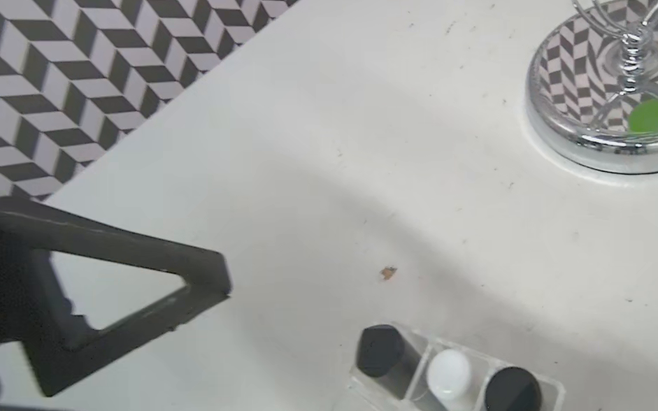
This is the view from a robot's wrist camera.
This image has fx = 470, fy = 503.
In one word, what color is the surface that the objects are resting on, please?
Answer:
White
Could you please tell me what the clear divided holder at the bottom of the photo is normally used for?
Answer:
It is normally used to keep small items organized in separate compartments.
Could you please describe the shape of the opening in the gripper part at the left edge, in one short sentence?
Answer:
The opening is roughly triangular.
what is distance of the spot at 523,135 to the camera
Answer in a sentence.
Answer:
The z-distance from the camera to the spot at 523,135 is 307 millimetres.
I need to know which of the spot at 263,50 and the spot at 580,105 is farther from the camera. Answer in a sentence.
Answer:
Of the spot at 263,50 and the spot at 580,105, the more distant from the viewpoint is the spot at 263,50.
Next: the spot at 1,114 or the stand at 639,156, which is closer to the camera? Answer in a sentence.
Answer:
Of the stand at 639,156 and the spot at 1,114, the one nearer the lens is the stand at 639,156.
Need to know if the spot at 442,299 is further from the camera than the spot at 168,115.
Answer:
no
